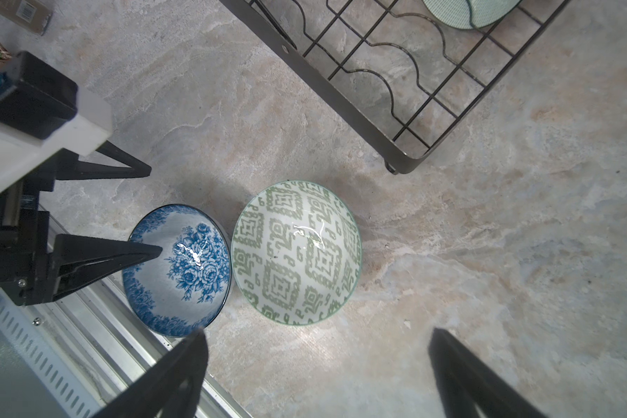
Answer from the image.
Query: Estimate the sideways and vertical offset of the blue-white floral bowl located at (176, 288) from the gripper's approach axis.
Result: left by 157 millimetres; down by 108 millimetres
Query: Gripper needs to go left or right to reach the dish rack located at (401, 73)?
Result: right
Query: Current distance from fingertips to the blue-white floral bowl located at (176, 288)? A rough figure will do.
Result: 236 millimetres
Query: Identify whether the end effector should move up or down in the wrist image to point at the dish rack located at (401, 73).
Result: up
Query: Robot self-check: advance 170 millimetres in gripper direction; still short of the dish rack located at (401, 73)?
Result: yes
